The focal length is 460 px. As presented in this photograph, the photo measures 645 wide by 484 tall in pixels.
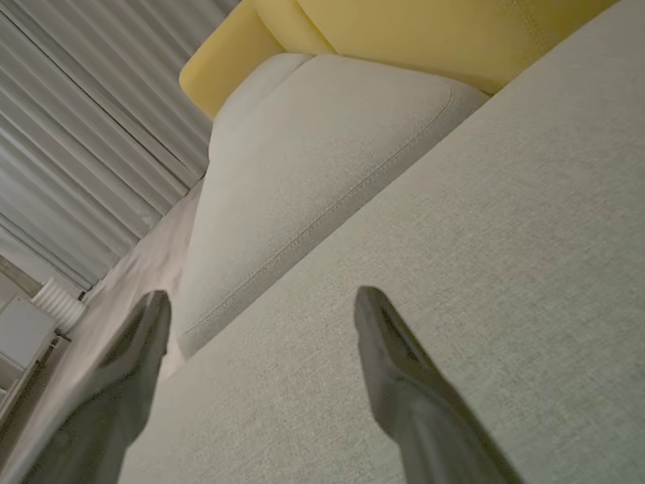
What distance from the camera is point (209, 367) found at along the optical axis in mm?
408

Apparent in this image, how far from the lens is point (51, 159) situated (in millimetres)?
3401

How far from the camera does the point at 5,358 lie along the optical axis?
7.733ft

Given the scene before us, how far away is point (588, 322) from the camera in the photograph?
0.210 metres

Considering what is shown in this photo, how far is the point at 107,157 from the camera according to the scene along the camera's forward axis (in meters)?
3.482

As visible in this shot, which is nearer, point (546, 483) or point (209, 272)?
point (546, 483)

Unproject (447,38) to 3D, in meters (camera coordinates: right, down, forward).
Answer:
(0.169, -0.281, 0.674)

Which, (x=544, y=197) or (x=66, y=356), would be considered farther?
(x=66, y=356)

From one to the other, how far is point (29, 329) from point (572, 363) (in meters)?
3.146

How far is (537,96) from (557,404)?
27.6 cm

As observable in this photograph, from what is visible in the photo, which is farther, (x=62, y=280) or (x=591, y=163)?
(x=62, y=280)

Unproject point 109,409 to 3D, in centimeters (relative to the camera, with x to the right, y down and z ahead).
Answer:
(-3.7, 2.9, 7.4)

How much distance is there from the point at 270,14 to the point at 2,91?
7.930 feet

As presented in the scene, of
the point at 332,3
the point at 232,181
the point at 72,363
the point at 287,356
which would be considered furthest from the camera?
the point at 72,363

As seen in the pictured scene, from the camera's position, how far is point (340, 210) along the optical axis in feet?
1.977

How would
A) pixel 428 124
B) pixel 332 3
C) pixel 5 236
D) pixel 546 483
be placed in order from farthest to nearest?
pixel 5 236, pixel 332 3, pixel 428 124, pixel 546 483

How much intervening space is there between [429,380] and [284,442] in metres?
0.211

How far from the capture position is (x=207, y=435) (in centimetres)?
32.6

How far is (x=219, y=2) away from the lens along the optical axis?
326.6 centimetres

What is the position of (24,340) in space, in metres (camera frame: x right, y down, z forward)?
(-1.822, 0.603, 2.540)

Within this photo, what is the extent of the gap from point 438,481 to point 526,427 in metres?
0.146

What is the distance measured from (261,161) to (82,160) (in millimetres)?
3186

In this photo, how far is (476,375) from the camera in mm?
224
